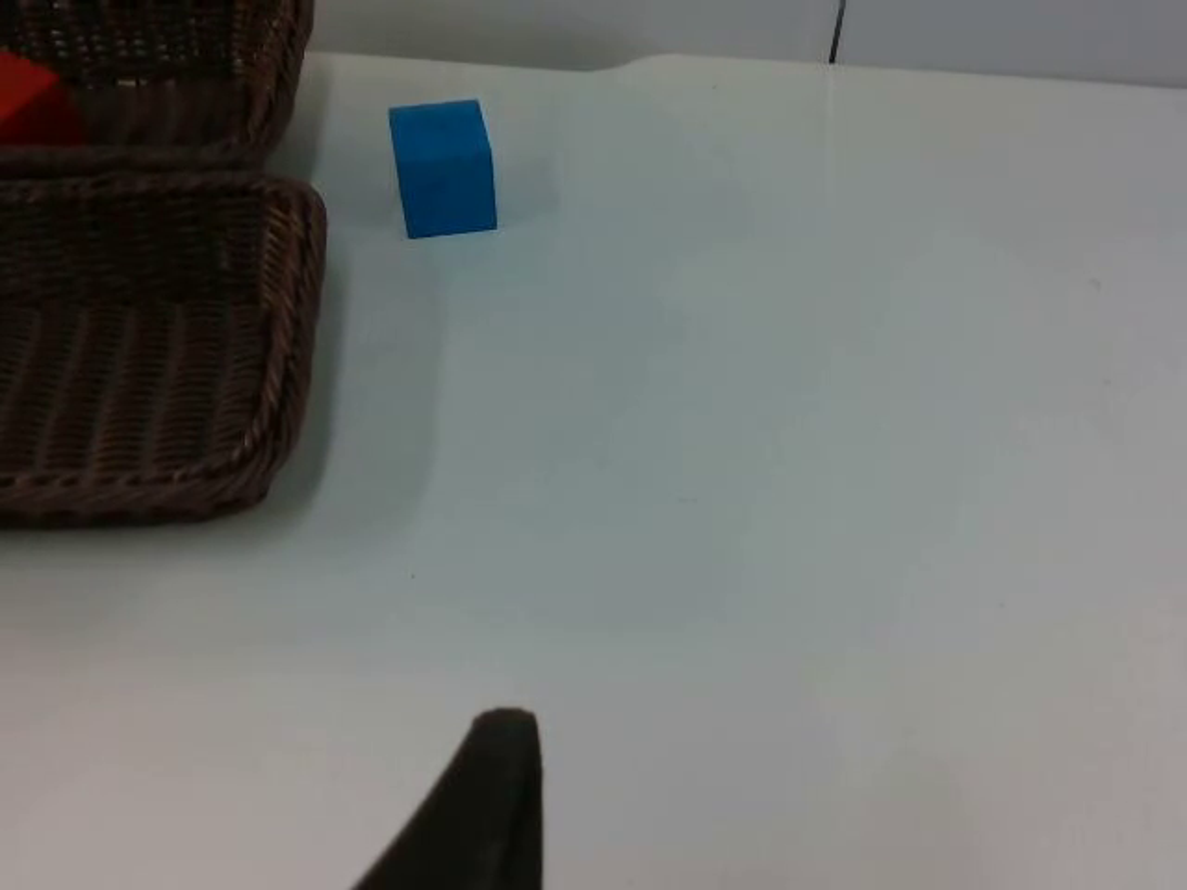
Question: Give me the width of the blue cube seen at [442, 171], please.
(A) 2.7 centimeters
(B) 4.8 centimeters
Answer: B

